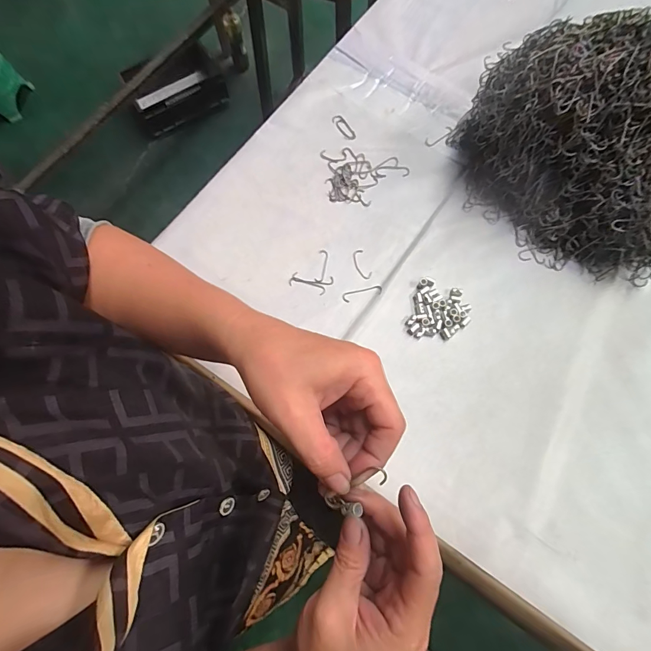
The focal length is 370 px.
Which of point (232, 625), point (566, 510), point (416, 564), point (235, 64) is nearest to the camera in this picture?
point (416, 564)

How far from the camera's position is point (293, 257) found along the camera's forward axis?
0.44 metres

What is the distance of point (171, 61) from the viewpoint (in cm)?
118.8

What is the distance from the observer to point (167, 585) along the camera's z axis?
212 mm

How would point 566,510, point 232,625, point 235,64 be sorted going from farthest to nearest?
point 235,64
point 566,510
point 232,625

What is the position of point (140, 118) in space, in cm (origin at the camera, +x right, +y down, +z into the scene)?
(-68.1, -75.8, 140.9)

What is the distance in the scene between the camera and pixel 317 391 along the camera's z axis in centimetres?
20.3

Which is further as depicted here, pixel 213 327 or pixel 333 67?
pixel 333 67

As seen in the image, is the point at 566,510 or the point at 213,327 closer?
the point at 213,327

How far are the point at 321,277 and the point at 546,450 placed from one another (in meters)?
0.30

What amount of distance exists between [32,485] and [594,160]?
1.699 feet

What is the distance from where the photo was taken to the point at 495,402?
1.301 feet

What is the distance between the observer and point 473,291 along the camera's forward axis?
17.13 inches

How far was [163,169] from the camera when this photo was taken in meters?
1.59

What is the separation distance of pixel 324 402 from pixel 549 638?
350 mm

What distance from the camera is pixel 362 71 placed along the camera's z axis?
0.53m

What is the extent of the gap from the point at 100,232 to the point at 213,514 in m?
0.23

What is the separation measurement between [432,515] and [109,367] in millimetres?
315

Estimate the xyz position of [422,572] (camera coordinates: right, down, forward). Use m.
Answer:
(0.049, 0.126, 0.187)

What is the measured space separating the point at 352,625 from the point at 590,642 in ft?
0.94

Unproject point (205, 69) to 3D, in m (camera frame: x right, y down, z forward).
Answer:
(-0.511, -1.094, 1.645)

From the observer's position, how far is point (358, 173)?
0.48 meters
